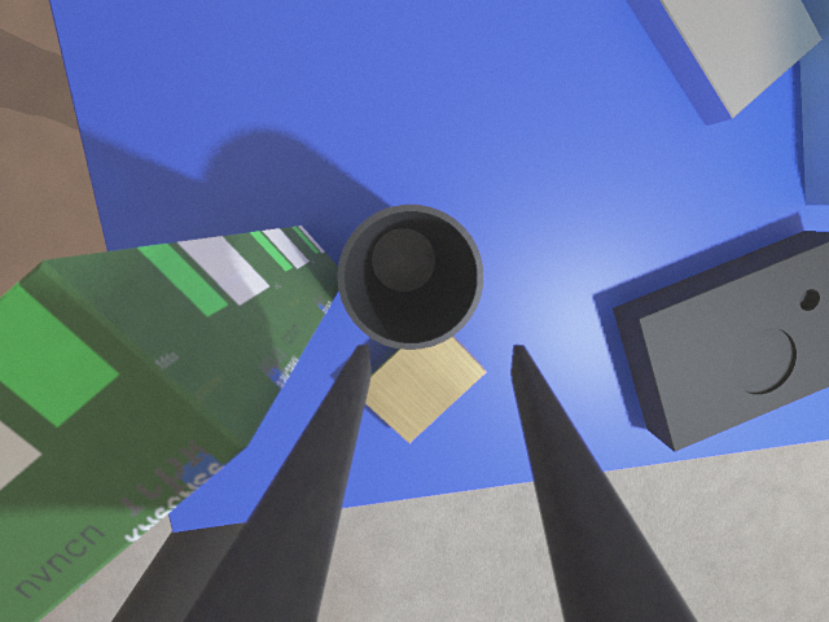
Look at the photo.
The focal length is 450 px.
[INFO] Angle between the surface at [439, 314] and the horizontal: 83 degrees
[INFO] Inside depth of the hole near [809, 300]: 0.009m
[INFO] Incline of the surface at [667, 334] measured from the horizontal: 0 degrees
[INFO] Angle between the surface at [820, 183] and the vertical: 0 degrees
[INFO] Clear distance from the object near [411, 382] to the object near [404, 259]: 0.012m
